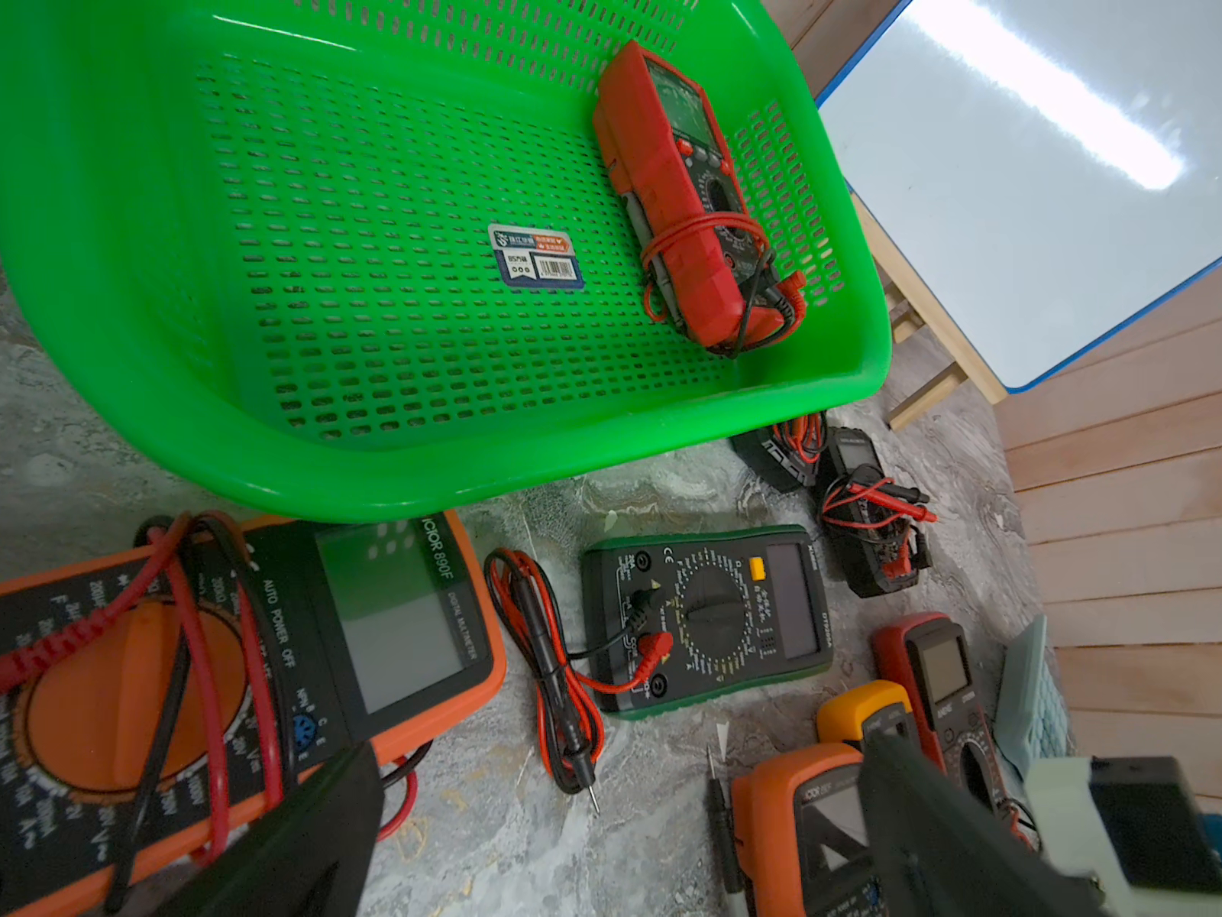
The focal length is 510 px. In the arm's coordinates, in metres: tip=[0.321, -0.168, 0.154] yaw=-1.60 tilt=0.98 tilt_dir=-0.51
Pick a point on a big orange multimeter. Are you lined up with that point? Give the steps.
Big orange multimeter: at (136, 696)
Going straight down, the gripper lands at: (459, 725)
Offset right in the image ≈ -0.081 m
Offset up in the image ≈ 0.010 m
Image right, in the arm's axes = (cos(yaw), sin(yaw)) = (cos(-1.60), sin(-1.60)) = (-0.029, -1.000)
Image up, in the arm's axes = (-sin(yaw), cos(yaw)) = (1.000, -0.029)
Move = offset right * image right + offset up * image up = -0.081 * (-0.029, -1.000) + 0.010 * (1.000, -0.029) = (0.012, 0.081) m
Goal = tip + move = (0.321, -0.168) + (0.012, 0.081) = (0.333, -0.087) m
Distance to move = sqrt(0.012^2 + 0.081^2) = 0.082 m
Lined up (within 0.02 m)? 0.082 >= 0.02, so no
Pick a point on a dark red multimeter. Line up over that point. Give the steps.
Dark red multimeter: at (932, 674)
Going straight down, the gripper lands at: (459, 725)
Offset right in the image ≈ 0.334 m
Offset up in the image ≈ 0.014 m
Image right, in the arm's axes = (cos(yaw), sin(yaw)) = (cos(-1.60), sin(-1.60)) = (-0.029, -1.000)
Image up, in the arm's axes = (-sin(yaw), cos(yaw)) = (1.000, -0.029)
Move = offset right * image right + offset up * image up = 0.334 * (-0.029, -1.000) + 0.014 * (1.000, -0.029) = (0.004, -0.334) m
Goal = tip + move = (0.321, -0.168) + (0.004, -0.334) = (0.325, -0.502) m
Distance to move = sqrt(0.004^2 + (-0.334)^2) = 0.334 m
Lined up before moving (within 0.02 m)? 0.334 >= 0.02, so no
